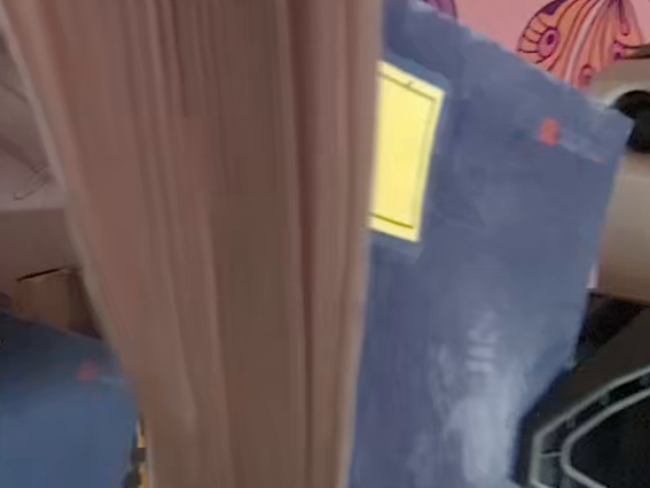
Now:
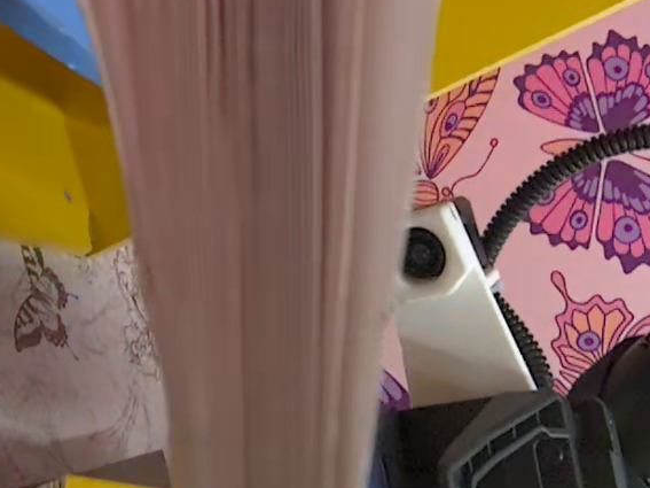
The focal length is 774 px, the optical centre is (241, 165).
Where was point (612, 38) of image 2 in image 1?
out of view
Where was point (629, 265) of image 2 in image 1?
out of view
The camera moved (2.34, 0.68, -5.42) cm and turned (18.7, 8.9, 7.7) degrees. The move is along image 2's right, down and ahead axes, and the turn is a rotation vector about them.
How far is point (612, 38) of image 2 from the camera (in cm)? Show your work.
Same point in image 1: out of view, so can't triangulate
Depth ≈ 81.4 cm
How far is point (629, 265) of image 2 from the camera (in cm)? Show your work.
Same point in image 1: out of view, so can't triangulate
Depth ≈ 75.7 cm
